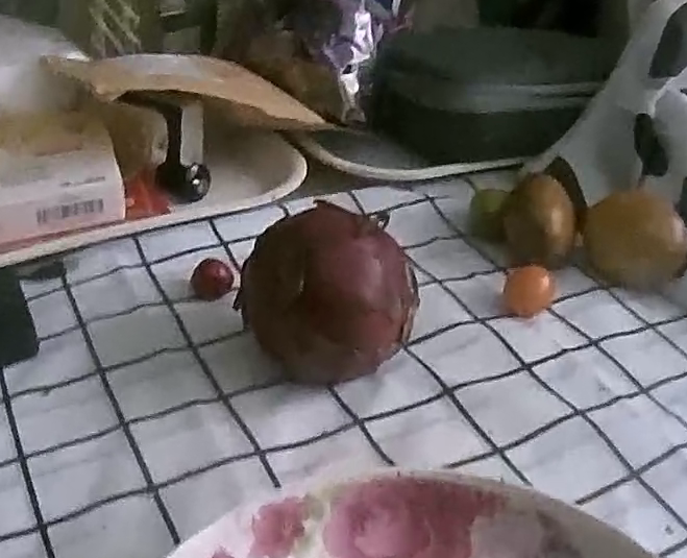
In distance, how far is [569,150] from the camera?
0.517 m

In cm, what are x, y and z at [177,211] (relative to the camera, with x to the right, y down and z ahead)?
(-10.2, -4.4, 47.5)

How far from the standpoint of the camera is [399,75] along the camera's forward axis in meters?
0.534

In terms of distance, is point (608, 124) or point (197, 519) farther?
point (608, 124)

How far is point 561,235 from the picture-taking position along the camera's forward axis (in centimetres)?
43.4

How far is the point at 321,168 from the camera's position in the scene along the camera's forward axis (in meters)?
0.529

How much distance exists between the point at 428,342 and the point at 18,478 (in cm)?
20.4

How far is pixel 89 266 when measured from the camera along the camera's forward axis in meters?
0.421

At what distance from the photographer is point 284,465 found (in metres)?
0.308

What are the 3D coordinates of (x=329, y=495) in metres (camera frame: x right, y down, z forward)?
(-0.005, 0.074, 0.259)

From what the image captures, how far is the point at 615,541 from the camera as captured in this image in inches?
9.66

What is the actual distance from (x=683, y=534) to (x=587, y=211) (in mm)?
221

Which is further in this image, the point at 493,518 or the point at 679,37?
the point at 679,37

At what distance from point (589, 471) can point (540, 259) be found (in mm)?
155

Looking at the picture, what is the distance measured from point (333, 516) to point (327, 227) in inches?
4.86

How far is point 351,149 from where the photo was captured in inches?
21.24

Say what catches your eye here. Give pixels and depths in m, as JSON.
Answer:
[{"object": "tiny red fruit", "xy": [214, 279], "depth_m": 0.400}, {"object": "large dark red fruit", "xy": [332, 299], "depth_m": 0.314}, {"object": "flowered white plate", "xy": [420, 550], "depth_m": 0.260}, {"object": "black case", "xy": [493, 91], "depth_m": 0.504}, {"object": "small orange fruit", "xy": [526, 291], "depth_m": 0.404}]

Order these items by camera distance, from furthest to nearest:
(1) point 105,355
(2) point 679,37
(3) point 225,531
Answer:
(2) point 679,37, (1) point 105,355, (3) point 225,531
